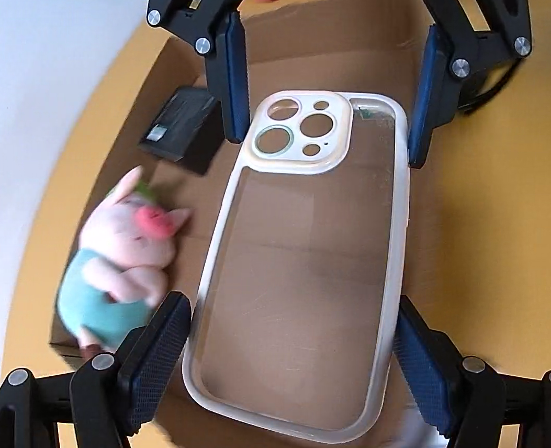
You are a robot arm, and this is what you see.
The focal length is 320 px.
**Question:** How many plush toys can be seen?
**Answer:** One

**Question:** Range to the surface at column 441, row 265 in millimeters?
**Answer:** Approximately 248 mm.

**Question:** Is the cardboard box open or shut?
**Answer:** The cardboard box is open.

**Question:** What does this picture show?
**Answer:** A dark gripper holds a clear phone case with a white rim above a cardboard box that has a pink and blue plush toy and a small black item in it.

